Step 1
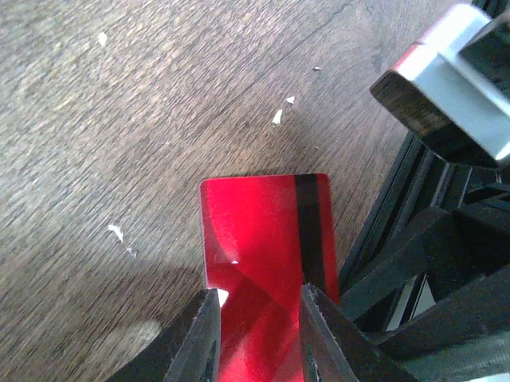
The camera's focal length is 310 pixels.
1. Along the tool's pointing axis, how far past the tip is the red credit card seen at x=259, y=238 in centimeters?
2 centimetres
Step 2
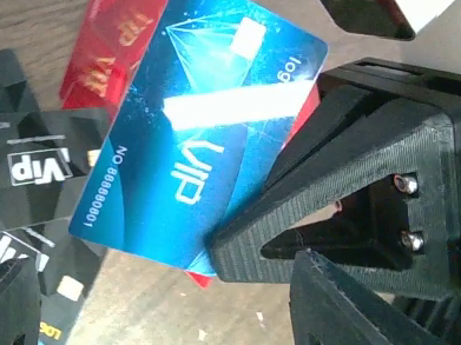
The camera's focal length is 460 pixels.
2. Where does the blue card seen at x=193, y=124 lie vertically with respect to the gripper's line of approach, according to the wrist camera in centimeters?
up 1 centimetre
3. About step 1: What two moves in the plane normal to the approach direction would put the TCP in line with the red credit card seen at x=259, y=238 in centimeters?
left 0 centimetres, then up 1 centimetre
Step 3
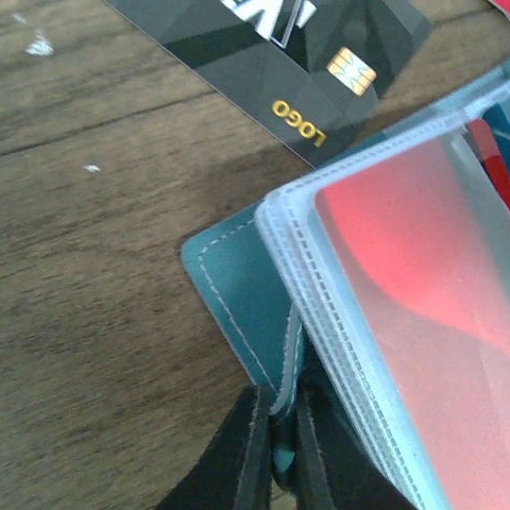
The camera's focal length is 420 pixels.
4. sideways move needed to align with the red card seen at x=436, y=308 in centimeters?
right 3 centimetres
